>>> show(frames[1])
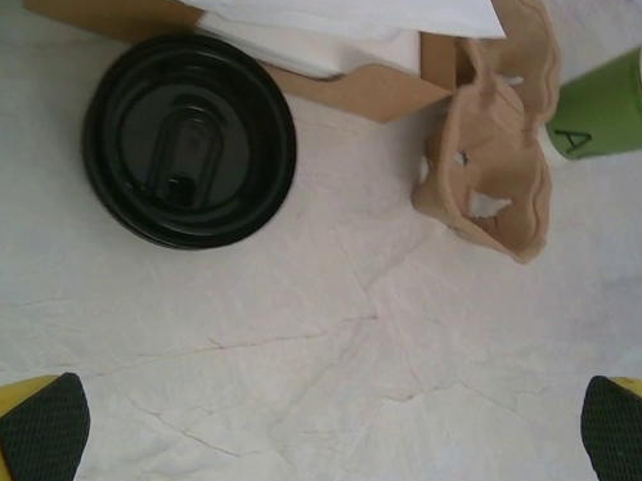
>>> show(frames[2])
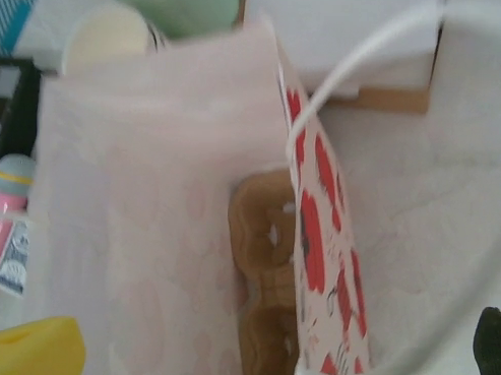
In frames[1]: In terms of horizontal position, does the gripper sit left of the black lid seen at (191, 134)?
No

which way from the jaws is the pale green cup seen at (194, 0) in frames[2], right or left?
left

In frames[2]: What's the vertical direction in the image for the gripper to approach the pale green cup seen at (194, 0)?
up

